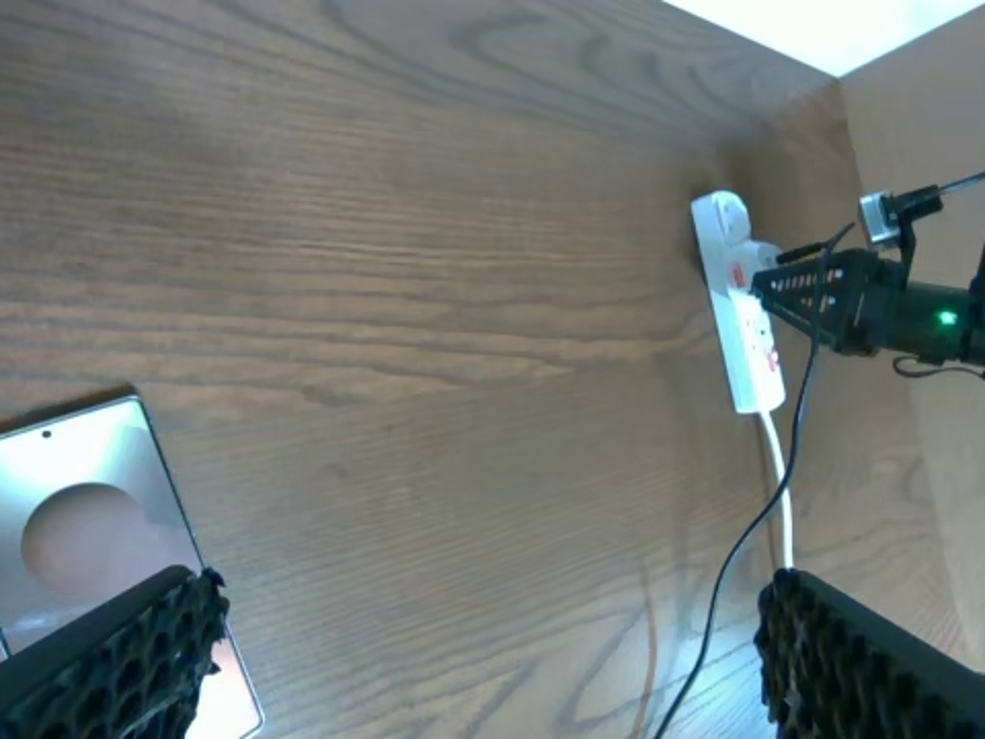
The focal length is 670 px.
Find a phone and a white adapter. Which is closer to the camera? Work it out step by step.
Phone: at (56, 489), depth ~ 27.1 cm
White adapter: at (735, 257), depth ~ 58.8 cm
Compare the depths: 27.1 < 58.8
Answer: phone
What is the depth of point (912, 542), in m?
0.82
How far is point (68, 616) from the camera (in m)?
0.27
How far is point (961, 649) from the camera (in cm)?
86.1
